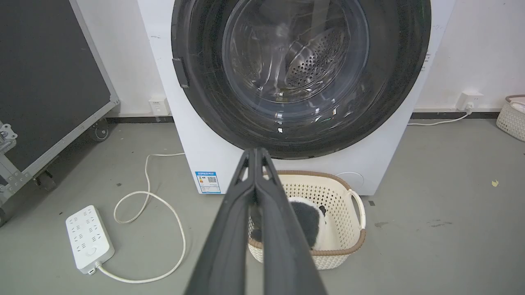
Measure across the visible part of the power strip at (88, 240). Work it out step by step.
Physical size ~ 10.6 cm
Endpoints: (71, 248), (106, 233)
Apparent size = sqrt((106 - 71)**2 + (248 - 233)**2) = 38 px
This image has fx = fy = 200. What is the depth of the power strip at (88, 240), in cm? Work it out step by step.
Depth = focal length * physical size / apparent size = 200 * 10.6 / 38 = 55.8 cm
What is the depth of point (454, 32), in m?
0.82
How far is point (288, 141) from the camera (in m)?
0.50
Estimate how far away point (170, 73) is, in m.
0.45
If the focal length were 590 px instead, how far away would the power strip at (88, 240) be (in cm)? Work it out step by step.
Depth = focal length * physical size / apparent size = 590 * 10.6 / 38 = 164.6 cm
